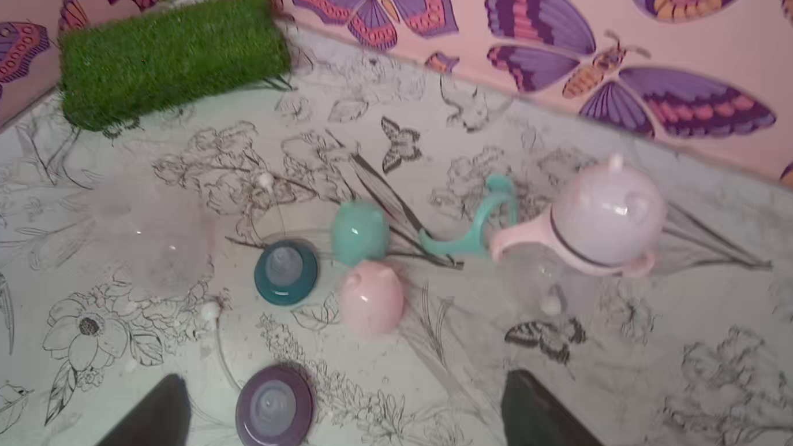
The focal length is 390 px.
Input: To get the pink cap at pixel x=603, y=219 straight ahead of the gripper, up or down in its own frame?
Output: Down.
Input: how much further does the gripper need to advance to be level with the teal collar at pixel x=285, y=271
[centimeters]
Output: 25.7 centimeters.
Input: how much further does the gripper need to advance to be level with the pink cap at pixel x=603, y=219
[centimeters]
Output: 17.3 centimeters.
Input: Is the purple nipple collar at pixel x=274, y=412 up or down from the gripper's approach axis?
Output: Down.
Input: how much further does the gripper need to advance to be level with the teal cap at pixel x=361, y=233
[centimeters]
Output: 28.3 centimeters.
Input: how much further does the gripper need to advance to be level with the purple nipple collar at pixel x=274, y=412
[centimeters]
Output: 15.0 centimeters.
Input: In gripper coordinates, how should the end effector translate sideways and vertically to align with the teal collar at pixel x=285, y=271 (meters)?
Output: Left by 0.063 meters; down by 0.177 meters.
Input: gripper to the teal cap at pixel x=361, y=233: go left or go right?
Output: Right.
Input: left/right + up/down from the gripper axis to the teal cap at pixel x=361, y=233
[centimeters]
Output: Right by 1.5 centimeters; down by 15.0 centimeters.
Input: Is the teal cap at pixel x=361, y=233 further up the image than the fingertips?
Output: Yes.
